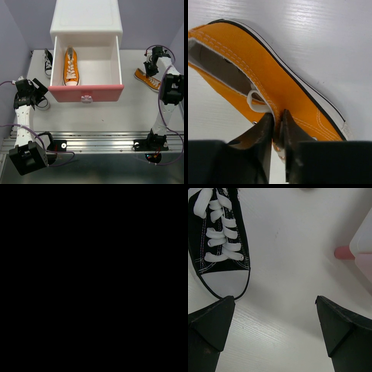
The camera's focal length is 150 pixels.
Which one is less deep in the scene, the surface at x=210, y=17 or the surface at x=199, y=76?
surface at x=210, y=17
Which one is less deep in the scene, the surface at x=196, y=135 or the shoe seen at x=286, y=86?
shoe seen at x=286, y=86
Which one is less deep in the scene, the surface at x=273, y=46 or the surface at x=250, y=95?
surface at x=250, y=95
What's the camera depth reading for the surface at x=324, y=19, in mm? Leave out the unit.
149
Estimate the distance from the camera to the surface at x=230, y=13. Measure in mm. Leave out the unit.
145
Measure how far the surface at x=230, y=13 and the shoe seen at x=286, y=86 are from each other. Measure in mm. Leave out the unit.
89
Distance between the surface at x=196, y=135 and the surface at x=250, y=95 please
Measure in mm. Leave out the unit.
141
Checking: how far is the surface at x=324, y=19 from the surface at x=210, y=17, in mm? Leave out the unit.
111
